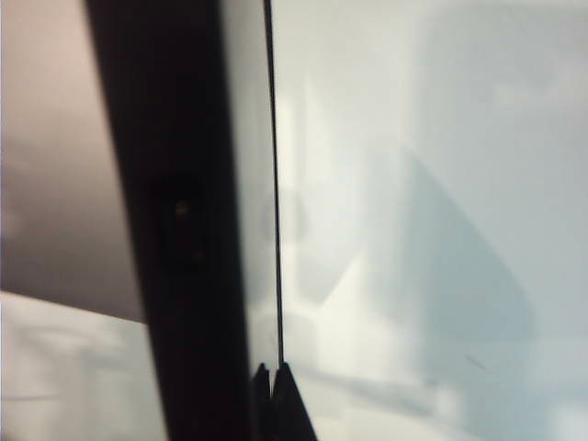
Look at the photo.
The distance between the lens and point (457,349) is 17.7 centimetres.
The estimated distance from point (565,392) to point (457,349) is 4.3 centimetres.
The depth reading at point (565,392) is 16.7 centimetres.
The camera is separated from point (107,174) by 18.2 centimetres.
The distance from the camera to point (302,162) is 17.1 centimetres.
